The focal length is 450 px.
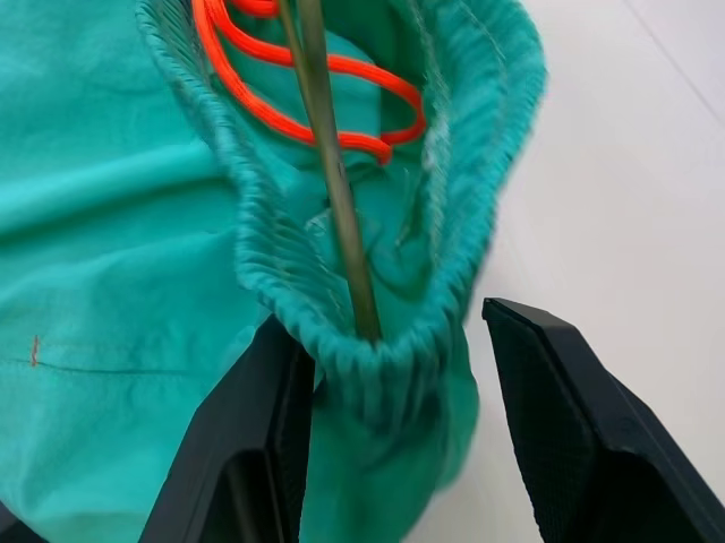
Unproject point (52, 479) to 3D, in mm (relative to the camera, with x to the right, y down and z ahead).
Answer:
(-73, 50, 105)

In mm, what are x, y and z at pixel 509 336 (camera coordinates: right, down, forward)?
(29, 12, 84)

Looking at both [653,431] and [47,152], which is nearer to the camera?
[653,431]

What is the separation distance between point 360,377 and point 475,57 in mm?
72

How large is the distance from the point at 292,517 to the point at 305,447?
10mm

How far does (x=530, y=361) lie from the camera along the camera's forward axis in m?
0.077

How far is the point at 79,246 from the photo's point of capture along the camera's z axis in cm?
12.6

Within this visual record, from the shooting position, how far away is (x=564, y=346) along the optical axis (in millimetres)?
72

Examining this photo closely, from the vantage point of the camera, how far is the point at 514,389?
0.272 feet

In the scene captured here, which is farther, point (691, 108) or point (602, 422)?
point (691, 108)

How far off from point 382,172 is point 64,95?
10.3 cm

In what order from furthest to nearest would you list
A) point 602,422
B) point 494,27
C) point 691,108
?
point 691,108, point 494,27, point 602,422

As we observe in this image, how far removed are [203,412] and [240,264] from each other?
0.082 ft

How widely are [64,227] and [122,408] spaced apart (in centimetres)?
5.5

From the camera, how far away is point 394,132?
5.22 inches

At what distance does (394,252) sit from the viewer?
0.412 ft

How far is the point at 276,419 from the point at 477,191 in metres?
0.052

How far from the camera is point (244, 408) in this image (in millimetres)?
63

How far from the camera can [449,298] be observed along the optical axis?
0.075 m

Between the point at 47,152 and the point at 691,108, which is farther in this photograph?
the point at 691,108

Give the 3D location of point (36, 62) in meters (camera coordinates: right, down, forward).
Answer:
(-0.100, -0.065, 0.137)

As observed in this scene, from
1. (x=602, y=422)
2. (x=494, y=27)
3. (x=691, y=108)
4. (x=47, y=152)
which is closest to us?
(x=602, y=422)

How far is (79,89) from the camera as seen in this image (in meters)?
0.139
